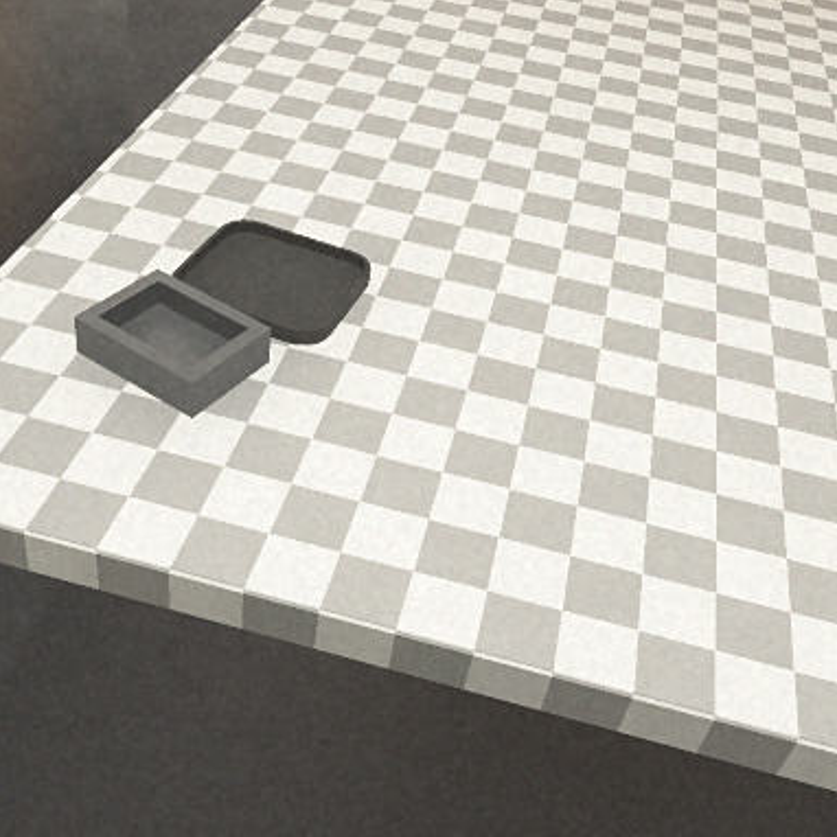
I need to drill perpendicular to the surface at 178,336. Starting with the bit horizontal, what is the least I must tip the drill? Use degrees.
90
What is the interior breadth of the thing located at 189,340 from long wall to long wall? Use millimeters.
48
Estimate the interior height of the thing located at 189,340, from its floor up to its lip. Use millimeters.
16
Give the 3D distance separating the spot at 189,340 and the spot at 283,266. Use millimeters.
106
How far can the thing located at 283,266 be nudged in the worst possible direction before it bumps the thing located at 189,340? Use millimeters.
6
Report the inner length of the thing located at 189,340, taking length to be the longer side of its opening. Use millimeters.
68
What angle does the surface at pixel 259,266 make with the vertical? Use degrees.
90
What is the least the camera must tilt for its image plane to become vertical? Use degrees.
40
